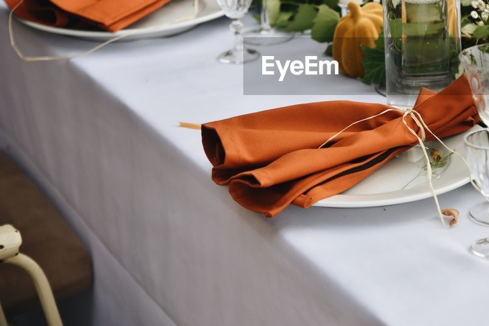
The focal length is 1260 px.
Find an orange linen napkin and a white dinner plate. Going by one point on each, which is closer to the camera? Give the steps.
Orange linen napkin: pixel (297, 139), depth ≈ 125.3 cm
White dinner plate: pixel (152, 20), depth ≈ 164.6 cm
Depths: 125.3 < 164.6
Closer: orange linen napkin
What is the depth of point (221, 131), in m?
1.233
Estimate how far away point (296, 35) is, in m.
1.633
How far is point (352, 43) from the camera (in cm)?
147.8
